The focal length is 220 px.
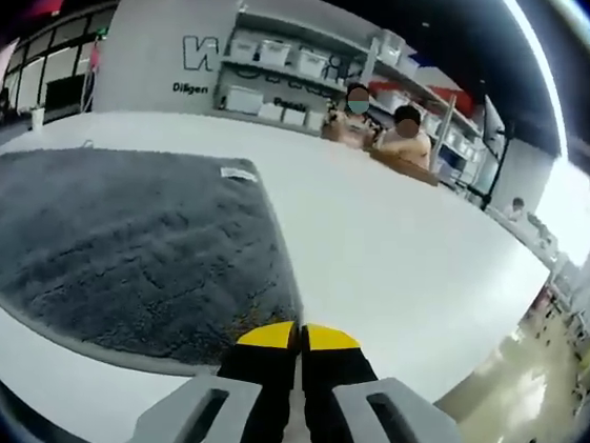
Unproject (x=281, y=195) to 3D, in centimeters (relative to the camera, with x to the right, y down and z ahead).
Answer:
(-1.8, -3.5, 29.3)

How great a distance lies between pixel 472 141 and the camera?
3.209 meters

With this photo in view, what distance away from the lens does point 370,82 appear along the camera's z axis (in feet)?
8.388

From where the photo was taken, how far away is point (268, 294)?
138 millimetres

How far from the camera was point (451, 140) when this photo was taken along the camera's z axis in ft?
8.961

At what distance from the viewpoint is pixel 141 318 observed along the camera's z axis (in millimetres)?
91

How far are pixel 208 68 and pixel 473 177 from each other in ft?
15.893

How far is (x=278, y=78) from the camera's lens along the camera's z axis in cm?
234.0

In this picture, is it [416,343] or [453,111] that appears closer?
[416,343]

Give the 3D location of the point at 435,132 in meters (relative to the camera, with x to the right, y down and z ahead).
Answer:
(2.114, -1.337, 2.657)

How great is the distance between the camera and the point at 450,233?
0.382 meters

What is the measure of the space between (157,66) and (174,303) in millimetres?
3002

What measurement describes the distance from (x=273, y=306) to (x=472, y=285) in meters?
0.271

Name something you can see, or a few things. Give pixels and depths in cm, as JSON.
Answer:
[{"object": "small white label", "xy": [239, 174], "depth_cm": 30.8}]

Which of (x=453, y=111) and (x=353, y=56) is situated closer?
(x=353, y=56)

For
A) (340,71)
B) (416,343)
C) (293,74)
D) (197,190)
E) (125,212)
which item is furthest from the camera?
(340,71)

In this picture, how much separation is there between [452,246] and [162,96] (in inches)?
117.82

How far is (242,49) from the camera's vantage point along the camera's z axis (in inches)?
67.22
